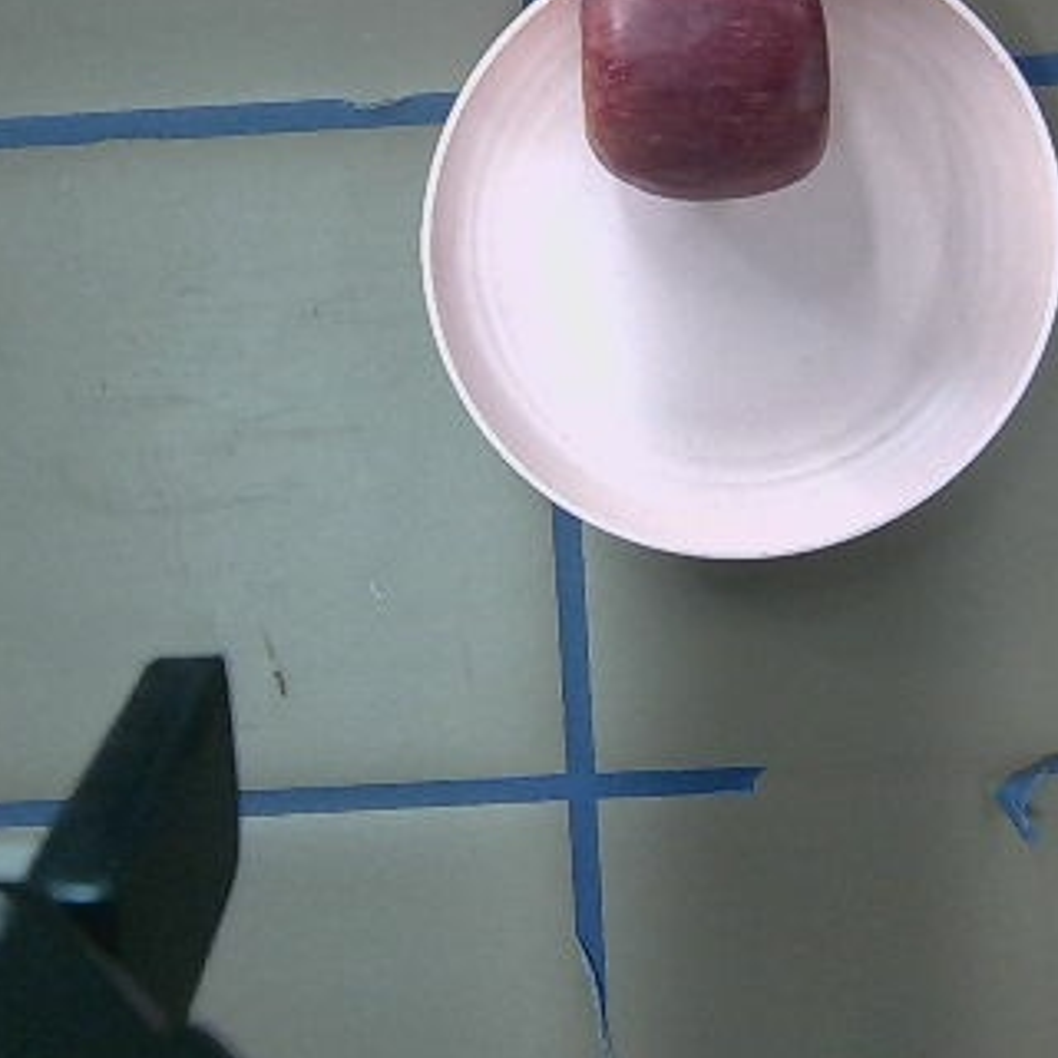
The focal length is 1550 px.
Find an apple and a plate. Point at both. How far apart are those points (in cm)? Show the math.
Apple: at (699, 24), depth ~ 40.8 cm
Plate: at (742, 381), depth ~ 50.3 cm
Offset across the image ~ 10.0 cm
Depth offset = 50.3 - 40.8 = 9.5 cm
Distance = sqrt(offset across the image**2 + depth offset**2) = sqrt(10.0**2 + 9.5**2) = 13.8 cm
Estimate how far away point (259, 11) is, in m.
0.486
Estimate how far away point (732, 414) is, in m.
0.504
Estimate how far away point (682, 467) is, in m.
0.505
